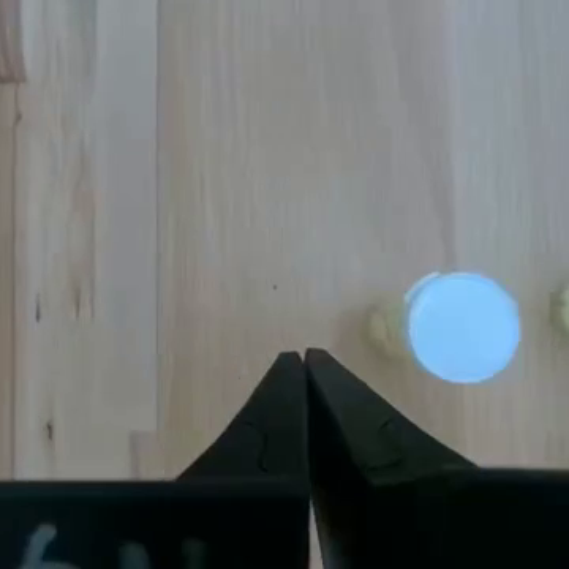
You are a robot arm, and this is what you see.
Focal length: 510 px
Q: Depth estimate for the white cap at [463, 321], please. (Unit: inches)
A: 4.7in
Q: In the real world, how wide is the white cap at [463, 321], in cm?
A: 2.7cm
